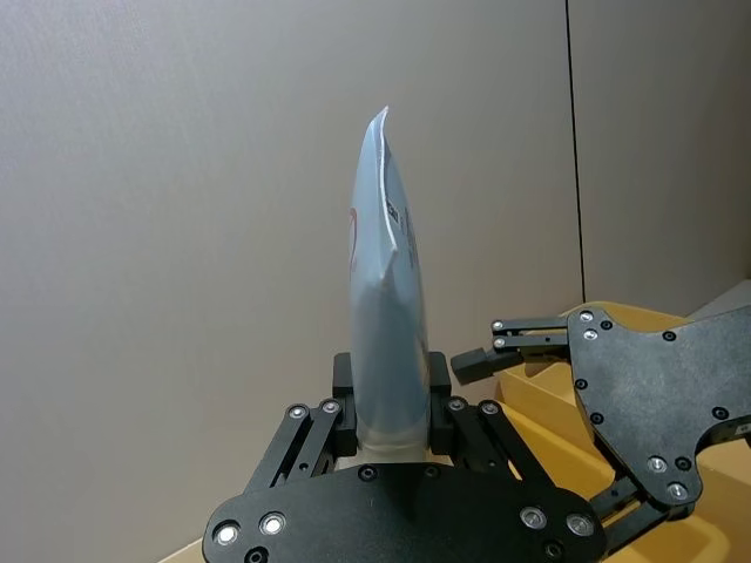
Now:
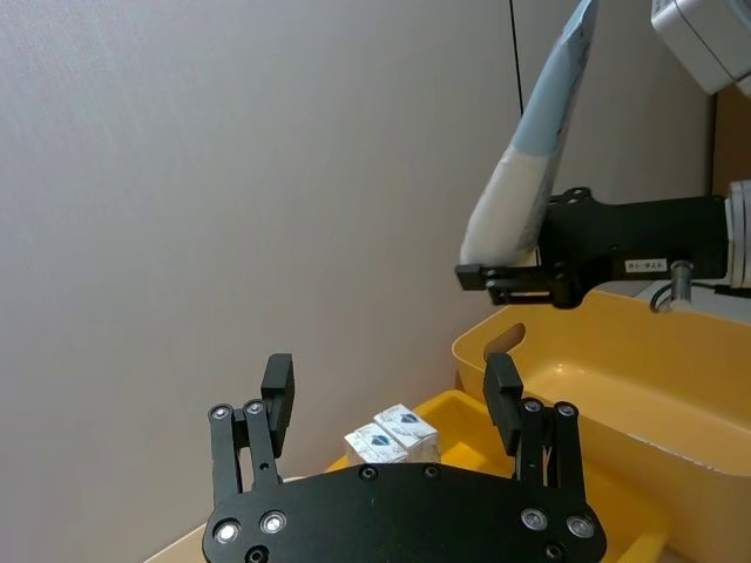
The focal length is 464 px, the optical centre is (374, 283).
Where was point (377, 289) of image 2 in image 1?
[423, 295]
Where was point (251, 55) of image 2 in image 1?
[318, 63]
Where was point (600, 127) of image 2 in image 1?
[651, 146]
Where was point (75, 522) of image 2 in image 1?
[125, 502]
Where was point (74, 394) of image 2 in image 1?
[134, 377]
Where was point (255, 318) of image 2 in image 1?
[305, 316]
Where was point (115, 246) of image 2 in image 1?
[182, 238]
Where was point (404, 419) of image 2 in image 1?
hidden
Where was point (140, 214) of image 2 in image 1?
[206, 208]
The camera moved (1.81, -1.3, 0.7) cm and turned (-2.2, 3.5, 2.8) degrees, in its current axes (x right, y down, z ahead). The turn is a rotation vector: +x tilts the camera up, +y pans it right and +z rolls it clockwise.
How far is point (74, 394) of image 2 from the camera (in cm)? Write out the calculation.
In image 1: (134, 377)
Lens distortion: small
Corrected for the turn = (134, 377) rotated by (2.2, -3.5, -2.8) degrees = (104, 374)
Parallax in x = 104 - 74 = 30 px
Pixels from centre = 104 - 374 = -270 px
Depth = (focal length * move right - pixels from centre * move ahead) / parallax = (464 * 1.81 - (-270) * 0.7) / 30 = (839.84 - (-189)) / 30 = 1028.84 / 30 = 34.3 cm
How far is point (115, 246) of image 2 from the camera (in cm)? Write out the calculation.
In image 1: (182, 238)
Lens distortion: small
Corrected for the turn = (182, 238) rotated by (2.2, -3.5, -2.8) degrees = (145, 229)
Parallax in x = 145 - 115 = 30 px
Pixels from centre = 145 - 374 = -229 px
Depth = (focal length * move right - pixels from centre * move ahead) / parallax = (464 * 1.81 - (-229) * 0.7) / 30 = (839.84 - (-160.3)) / 30 = 1000.14 / 30 = 33.3 cm
